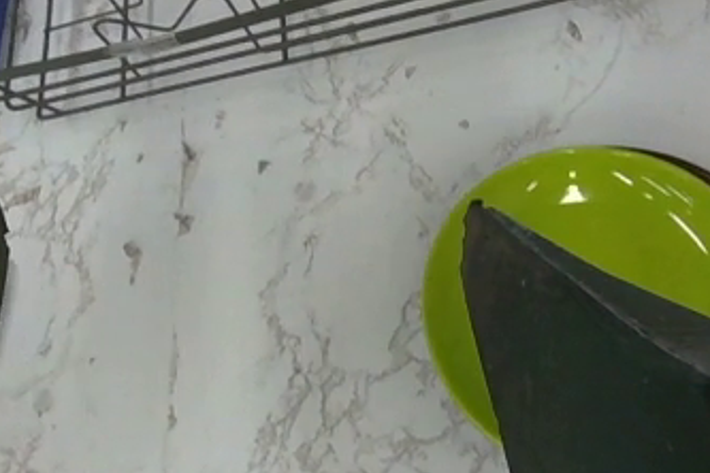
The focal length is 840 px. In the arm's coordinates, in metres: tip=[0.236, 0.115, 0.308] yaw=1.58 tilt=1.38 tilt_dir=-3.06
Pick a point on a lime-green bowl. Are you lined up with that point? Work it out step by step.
Lime-green bowl: pixel (625, 211)
Going straight down, the gripper lands at: (469, 435)
Error right in the image ≈ 0.089 m
Error up in the image ≈ 0.091 m
Image right, in the arm's axes = (cos(yaw), sin(yaw)) = (cos(1.58), sin(1.58)) = (-0.009, 1.000)
Image up, in the arm's axes = (-sin(yaw), cos(yaw)) = (-1.000, -0.009)
Move = error right · image right + error up · image up = 0.089 · (-0.009, 1.000) + 0.091 · (-1.000, -0.009) = (-0.092, 0.088) m
Goal = tip + move = (0.236, 0.115) + (-0.092, 0.088) = (0.144, 0.203) m
Length of the move = √((-0.092)² + 0.088²) = 0.127 m
Lined up (within 0.02 m)? 0.127 ≥ 0.02, so no
